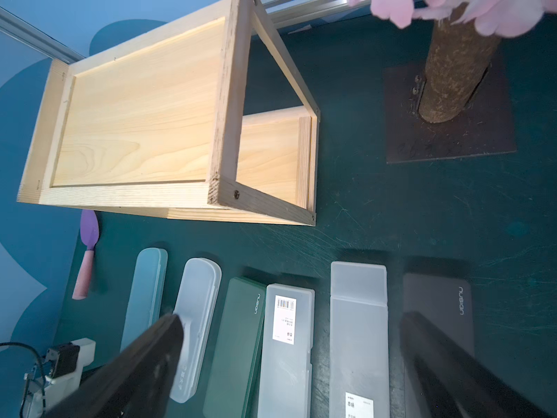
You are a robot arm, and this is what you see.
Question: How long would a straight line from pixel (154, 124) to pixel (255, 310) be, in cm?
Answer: Straight line: 27.5 cm.

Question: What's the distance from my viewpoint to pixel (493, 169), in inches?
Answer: Somewhere near 10.9 in.

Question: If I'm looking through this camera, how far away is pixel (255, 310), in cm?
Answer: The camera is 36.6 cm from pixel (255, 310).

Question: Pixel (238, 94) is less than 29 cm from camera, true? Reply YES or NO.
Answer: YES

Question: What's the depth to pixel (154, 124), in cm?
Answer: Its depth is about 22.8 cm.

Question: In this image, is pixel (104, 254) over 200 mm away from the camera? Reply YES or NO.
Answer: YES

